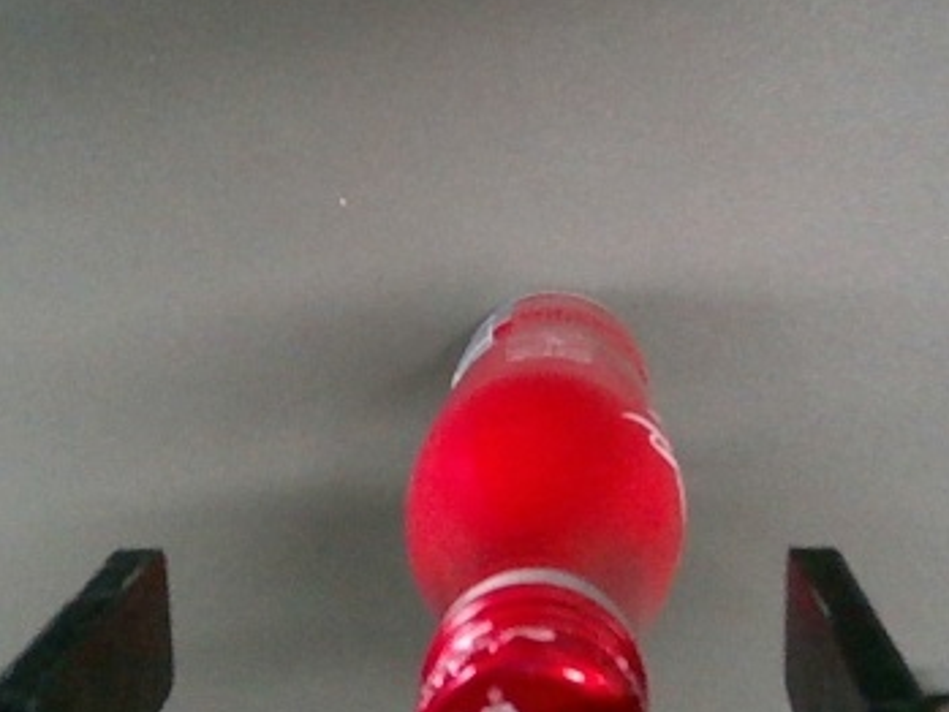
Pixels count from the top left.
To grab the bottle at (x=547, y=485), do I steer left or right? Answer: Right.
